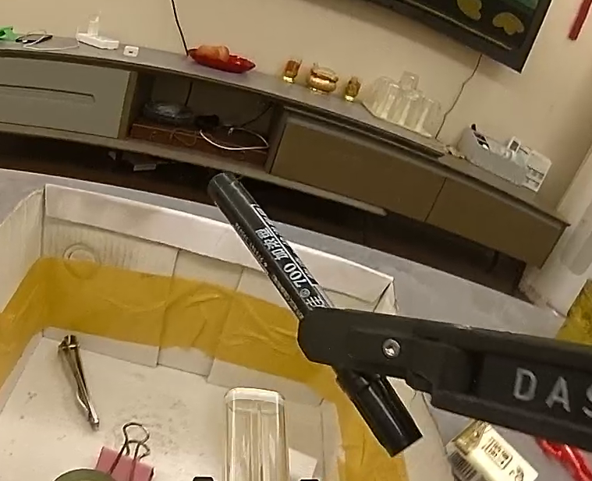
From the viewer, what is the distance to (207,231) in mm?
275

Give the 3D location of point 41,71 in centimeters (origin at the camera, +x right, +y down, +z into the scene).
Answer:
(-77.7, -59.6, 132.8)

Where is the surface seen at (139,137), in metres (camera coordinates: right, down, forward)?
(-0.506, -0.364, 1.527)

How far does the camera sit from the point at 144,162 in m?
1.709

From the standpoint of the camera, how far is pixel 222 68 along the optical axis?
158.5cm

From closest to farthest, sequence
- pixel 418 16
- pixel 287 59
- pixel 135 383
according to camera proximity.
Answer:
pixel 135 383, pixel 418 16, pixel 287 59

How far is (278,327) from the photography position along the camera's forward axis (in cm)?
30.7

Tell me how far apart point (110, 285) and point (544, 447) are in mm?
412

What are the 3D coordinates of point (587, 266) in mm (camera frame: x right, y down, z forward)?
(1199, 29, 1724)

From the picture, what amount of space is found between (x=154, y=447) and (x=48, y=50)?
1480 millimetres

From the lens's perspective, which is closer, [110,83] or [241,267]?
[241,267]

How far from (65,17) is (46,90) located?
402 mm

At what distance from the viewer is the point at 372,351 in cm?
13.9

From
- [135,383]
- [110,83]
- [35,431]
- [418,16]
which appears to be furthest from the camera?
[418,16]

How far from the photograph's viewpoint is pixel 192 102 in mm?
1761

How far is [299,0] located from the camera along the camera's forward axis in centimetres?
162.2

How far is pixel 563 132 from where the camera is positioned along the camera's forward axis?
75.05 inches

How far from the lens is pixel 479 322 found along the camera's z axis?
564 mm

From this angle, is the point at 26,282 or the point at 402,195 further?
the point at 402,195

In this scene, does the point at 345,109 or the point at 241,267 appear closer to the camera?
the point at 241,267

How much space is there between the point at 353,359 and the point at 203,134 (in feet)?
4.980

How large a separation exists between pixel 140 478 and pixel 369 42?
1.777 m

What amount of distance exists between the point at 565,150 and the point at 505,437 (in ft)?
6.488
